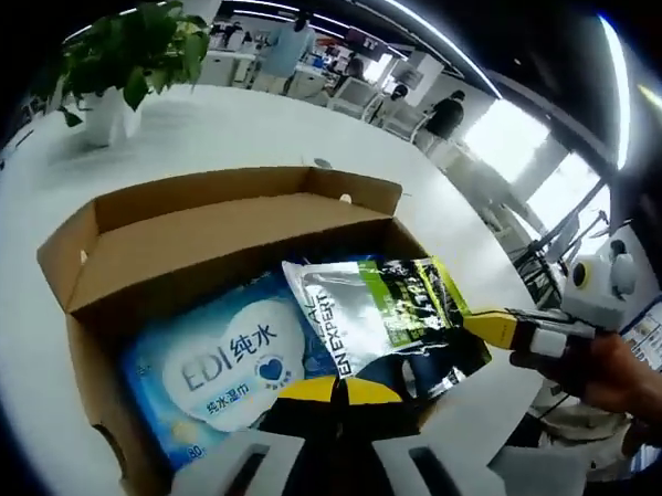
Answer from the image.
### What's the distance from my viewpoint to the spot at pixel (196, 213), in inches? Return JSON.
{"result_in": 8.3}

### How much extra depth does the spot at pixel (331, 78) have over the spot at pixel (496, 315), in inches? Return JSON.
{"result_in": 87.2}

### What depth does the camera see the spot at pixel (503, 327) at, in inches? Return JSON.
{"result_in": 5.4}

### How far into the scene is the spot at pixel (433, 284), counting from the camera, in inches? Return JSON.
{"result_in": 7.4}

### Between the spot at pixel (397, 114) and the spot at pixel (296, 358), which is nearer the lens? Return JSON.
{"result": "spot at pixel (296, 358)"}

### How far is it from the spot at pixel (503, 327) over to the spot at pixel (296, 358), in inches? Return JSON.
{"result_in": 6.3}

